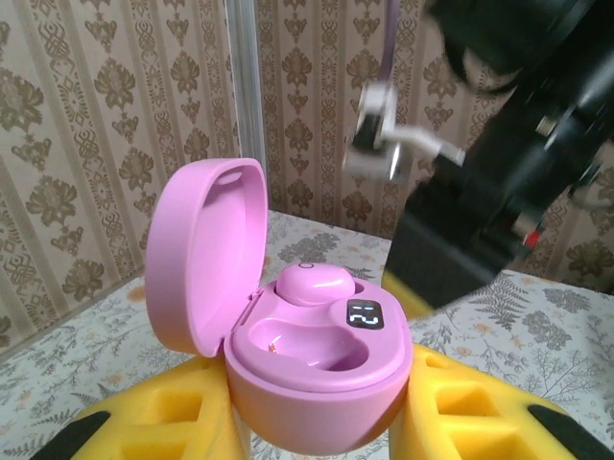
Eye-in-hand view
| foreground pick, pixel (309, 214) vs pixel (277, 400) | pixel (277, 400) |
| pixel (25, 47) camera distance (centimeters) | 45.3 |
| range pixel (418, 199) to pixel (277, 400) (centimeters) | 16.7 |
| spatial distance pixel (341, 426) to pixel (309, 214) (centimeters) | 81.9 |
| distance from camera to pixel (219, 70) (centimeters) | 73.6 |
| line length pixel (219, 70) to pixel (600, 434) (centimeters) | 79.5 |
